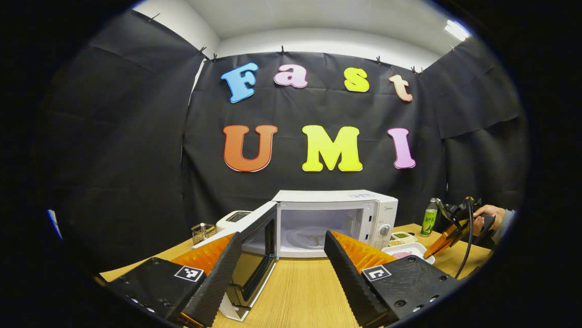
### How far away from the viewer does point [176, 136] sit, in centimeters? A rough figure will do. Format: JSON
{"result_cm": 77}

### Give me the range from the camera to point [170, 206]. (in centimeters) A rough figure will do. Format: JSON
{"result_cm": 71}

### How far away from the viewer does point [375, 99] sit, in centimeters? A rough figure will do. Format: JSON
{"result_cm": 90}

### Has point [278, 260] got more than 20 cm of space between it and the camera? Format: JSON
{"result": true}

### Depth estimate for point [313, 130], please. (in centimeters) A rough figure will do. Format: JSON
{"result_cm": 90}

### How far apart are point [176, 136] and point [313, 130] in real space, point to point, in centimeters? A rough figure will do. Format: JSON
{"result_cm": 80}

